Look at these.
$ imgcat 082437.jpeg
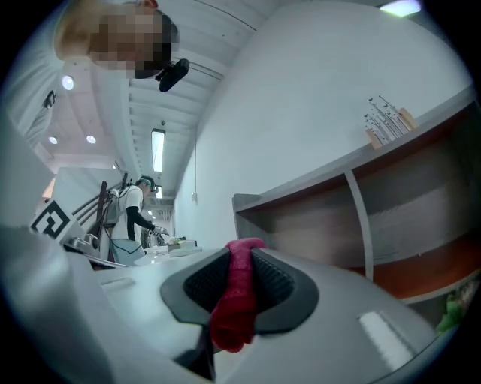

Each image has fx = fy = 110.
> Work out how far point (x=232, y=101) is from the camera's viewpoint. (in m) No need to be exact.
It's roughly 0.75 meters from the lens.
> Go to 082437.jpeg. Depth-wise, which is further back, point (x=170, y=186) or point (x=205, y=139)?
Point (x=170, y=186) is more distant.
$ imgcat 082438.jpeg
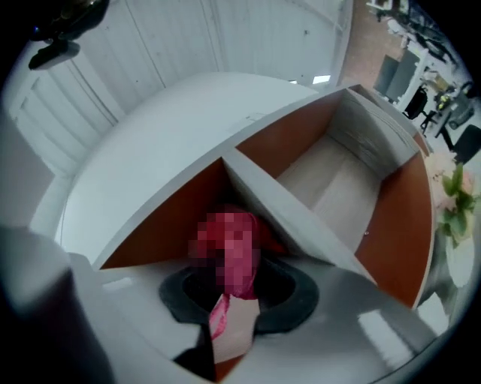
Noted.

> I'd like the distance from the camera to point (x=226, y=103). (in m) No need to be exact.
The depth is 0.39 meters.
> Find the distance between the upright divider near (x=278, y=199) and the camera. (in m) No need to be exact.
Looks like 0.06 meters.
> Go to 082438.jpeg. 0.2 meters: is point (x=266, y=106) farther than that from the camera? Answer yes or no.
Yes.
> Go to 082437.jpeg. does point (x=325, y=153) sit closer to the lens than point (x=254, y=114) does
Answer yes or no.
Yes.
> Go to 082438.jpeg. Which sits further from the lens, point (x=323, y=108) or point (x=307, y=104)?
Point (x=323, y=108) is farther.
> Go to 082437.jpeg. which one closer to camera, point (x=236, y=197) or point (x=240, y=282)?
Point (x=240, y=282) is closest.
